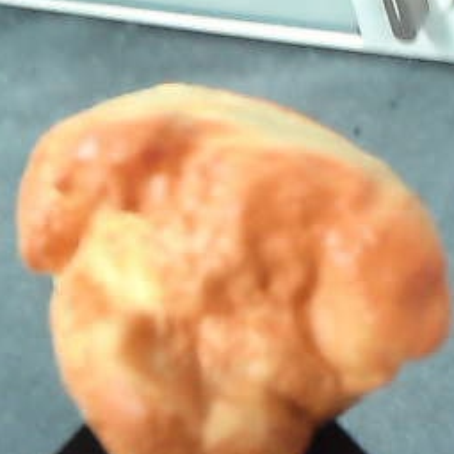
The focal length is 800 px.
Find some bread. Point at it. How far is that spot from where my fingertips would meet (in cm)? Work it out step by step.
Where the fingertips would meet: pixel (213, 371), depth ≈ 12.3 cm
Bread: pixel (228, 289), depth ≈ 8.1 cm
Ahead = object depth - fingertip depth = 8.1 - 12.3 = -4.2 cm
Right of the fingertips ≈ 0.1 cm
Down from the fingertips ≈ -1.8 cm
Distance = √(ahead² + right² + down²) = √((-4.2)² + 0.1² + (-1.8)²) = 4.6 cm
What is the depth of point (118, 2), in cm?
46.8
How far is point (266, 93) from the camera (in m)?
0.433
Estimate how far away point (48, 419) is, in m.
0.380
